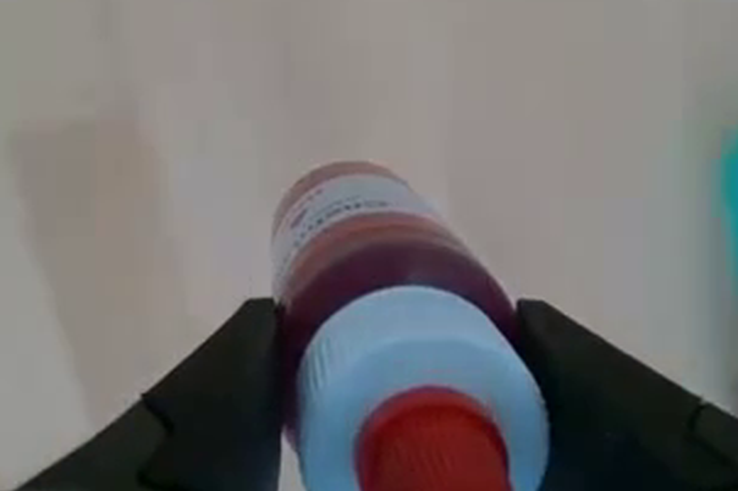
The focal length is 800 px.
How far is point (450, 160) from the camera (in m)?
0.274
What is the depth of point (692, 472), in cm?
6.2
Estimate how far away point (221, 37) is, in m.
0.258
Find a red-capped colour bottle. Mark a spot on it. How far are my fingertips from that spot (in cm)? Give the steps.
Where the fingertips would meet: at (404, 339), depth ≈ 10.9 cm
Red-capped colour bottle: at (419, 414), depth ≈ 7.6 cm
Ahead = object depth − fingertip depth = 7.6 − 10.9 = -3.3 cm
Right of the fingertips ≈ -0.2 cm
Down from the fingertips ≈ 0.2 cm
Distance = √(ahead² + right² + down²) = √((-3.3)² + (-0.2)² + 0.2²) = 3.3 cm
